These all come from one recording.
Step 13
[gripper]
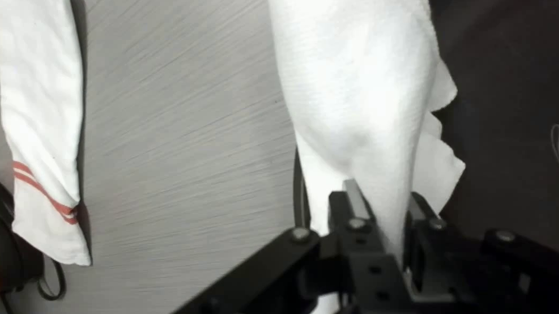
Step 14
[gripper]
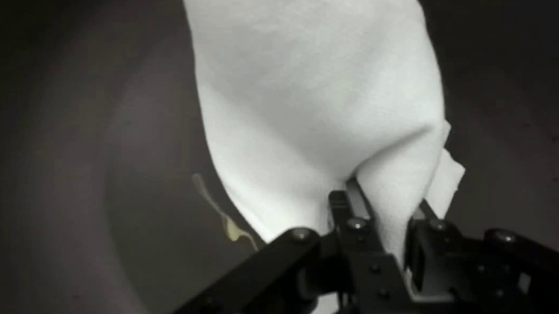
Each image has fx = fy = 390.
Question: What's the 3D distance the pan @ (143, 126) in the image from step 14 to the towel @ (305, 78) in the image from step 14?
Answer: 10.7 cm

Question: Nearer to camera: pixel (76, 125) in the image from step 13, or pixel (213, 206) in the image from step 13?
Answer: pixel (213, 206) in the image from step 13

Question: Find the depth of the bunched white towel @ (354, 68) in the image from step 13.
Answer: 13.7 cm

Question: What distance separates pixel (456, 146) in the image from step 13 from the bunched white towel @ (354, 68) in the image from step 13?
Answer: 10.1 cm

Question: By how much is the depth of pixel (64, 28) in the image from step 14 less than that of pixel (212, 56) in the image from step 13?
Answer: 11.8 cm

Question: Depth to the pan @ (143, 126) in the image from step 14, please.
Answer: 21.0 cm

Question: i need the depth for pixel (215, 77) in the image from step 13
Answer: 29.7 cm

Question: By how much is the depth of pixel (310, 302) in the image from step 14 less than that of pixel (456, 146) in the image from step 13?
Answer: 8.5 cm

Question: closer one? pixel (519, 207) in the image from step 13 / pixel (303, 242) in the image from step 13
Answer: pixel (303, 242) in the image from step 13

